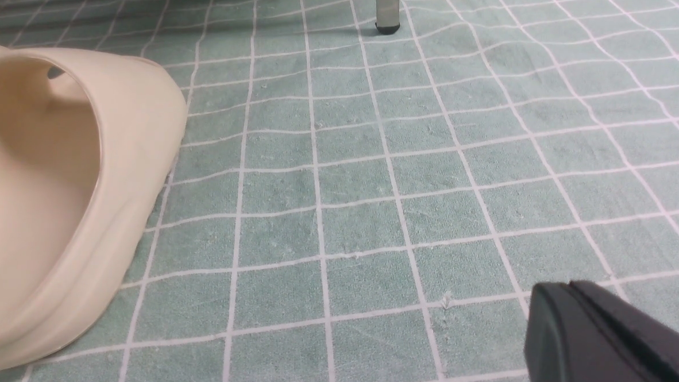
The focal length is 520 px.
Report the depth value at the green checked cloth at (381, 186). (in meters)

0.320

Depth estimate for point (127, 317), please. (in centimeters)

26.7

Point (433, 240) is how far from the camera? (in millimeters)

284

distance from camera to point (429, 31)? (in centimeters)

46.0

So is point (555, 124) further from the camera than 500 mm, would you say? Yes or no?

no

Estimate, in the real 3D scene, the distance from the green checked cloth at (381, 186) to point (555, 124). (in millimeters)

129

